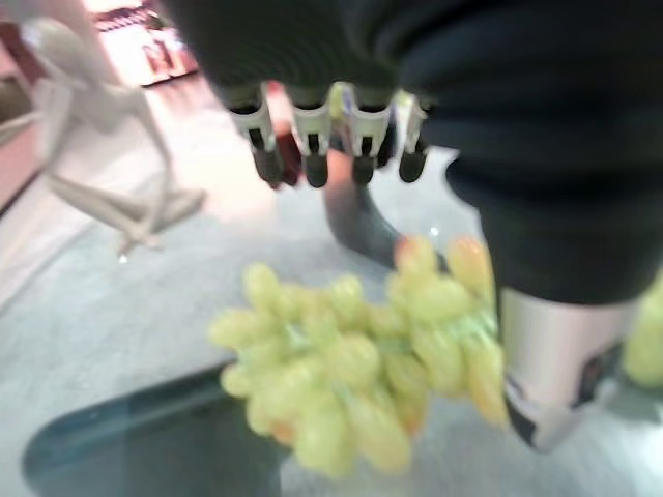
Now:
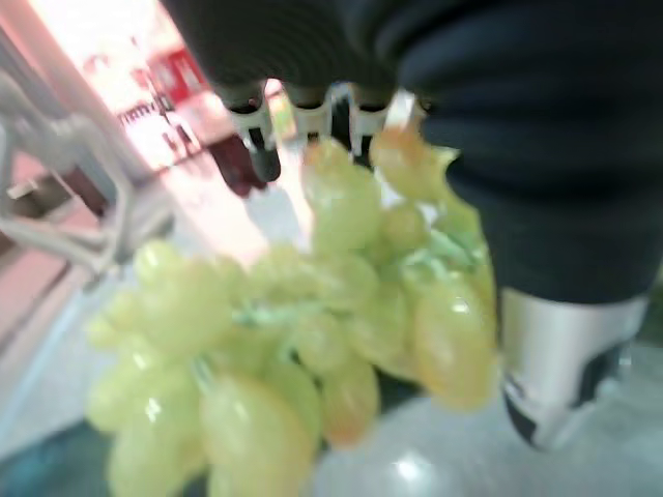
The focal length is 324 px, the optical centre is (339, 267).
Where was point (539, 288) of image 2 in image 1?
on the gripper
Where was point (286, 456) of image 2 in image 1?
[392, 472]
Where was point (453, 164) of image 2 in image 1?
on the gripper
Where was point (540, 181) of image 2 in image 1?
on the gripper
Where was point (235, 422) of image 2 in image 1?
[375, 455]
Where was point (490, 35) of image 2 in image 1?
on the gripper
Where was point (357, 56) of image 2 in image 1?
on the gripper
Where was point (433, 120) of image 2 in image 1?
on the gripper
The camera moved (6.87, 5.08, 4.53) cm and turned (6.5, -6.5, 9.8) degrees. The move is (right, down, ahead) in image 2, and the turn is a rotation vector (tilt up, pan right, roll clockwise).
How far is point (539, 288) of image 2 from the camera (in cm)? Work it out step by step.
Same point in image 1: it moves with the camera, so can't triangulate
Depth by eye ~ 6.2 cm
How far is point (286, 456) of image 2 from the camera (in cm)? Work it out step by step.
Same point in image 1: (392, 472)
Lens distortion: small
Without the rotation = (392, 472) rotated by (-6.5, 6.5, -9.8) degrees = (479, 519)
Disparity in x = 479 - 286 = 193 px
Pixels from centre = 479 - 339 = 140 px
Depth = (focal length * move right - pixels from centre * move ahead) / disparity = (324 * 6.87 - 140 * 4.53) / 193 = (2225.88 - 634.2) / 193 = 1591.68 / 193 = 8.2 cm
